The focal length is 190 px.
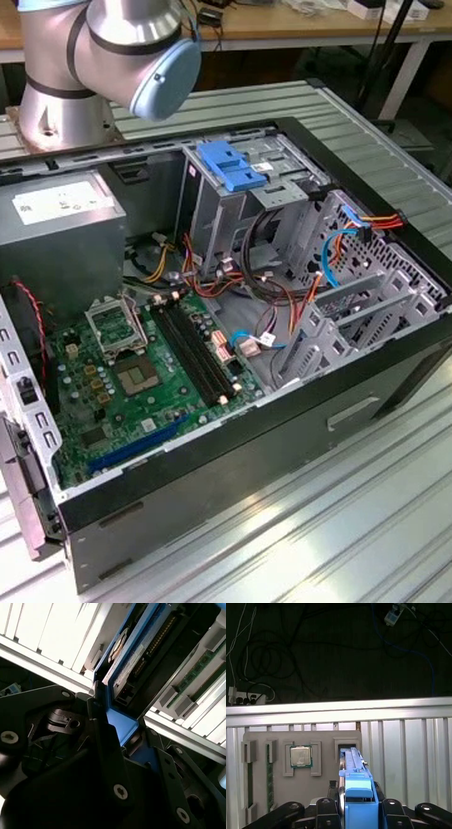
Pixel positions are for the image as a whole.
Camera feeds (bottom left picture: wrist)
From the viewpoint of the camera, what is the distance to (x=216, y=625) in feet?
0.916

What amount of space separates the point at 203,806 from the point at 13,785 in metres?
0.089

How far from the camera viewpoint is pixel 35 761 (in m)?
1.533

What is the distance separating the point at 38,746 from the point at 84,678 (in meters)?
1.273

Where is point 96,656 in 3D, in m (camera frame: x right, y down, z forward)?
(-0.027, -0.094, 0.295)

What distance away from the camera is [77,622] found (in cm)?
27.9

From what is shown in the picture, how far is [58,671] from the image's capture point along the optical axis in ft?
1.053

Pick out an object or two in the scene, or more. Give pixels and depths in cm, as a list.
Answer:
- disk [135,659]: 12.9 cm

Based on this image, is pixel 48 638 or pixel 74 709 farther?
pixel 48 638

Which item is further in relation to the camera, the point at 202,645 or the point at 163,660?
the point at 202,645

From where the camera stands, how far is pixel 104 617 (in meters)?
0.277

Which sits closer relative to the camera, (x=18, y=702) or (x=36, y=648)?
(x=18, y=702)

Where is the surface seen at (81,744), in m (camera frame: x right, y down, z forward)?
(-0.017, 0.015, 0.097)

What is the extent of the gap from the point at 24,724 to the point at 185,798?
7.4 cm

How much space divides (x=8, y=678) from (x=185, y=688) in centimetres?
120.7

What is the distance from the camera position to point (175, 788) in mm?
82

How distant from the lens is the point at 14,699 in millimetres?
83

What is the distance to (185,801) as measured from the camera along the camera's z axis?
3.10 inches
